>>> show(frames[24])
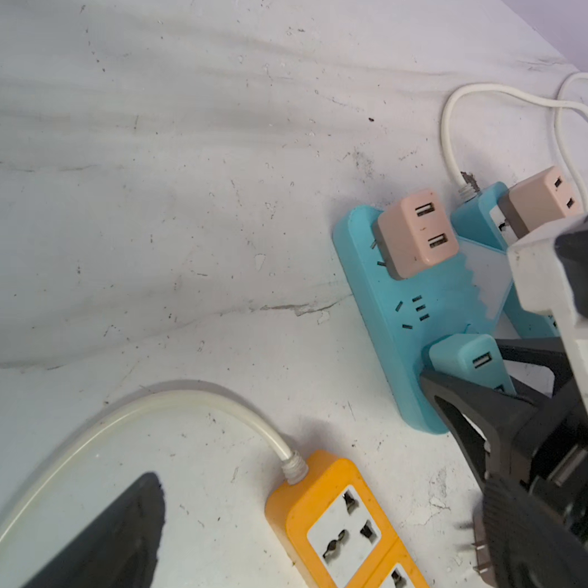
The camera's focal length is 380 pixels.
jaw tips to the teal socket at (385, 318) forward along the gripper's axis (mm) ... 142
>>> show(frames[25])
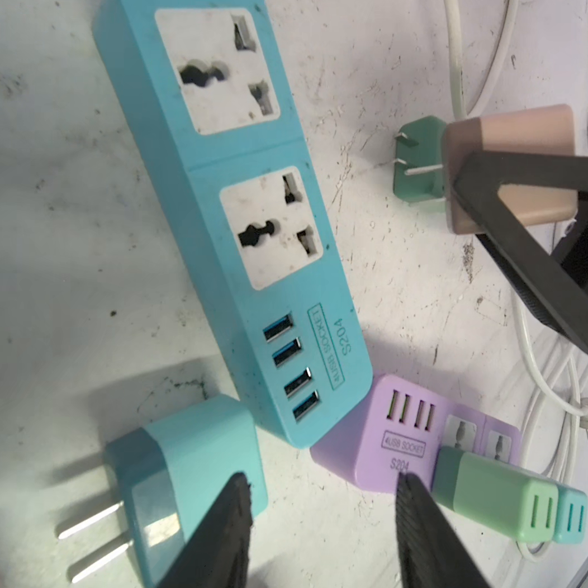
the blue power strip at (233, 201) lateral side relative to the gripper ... left
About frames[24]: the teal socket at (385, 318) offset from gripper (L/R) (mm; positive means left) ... -38
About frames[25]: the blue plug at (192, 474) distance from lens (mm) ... 120
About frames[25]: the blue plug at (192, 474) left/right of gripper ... left
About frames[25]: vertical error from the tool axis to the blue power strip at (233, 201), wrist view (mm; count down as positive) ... -54
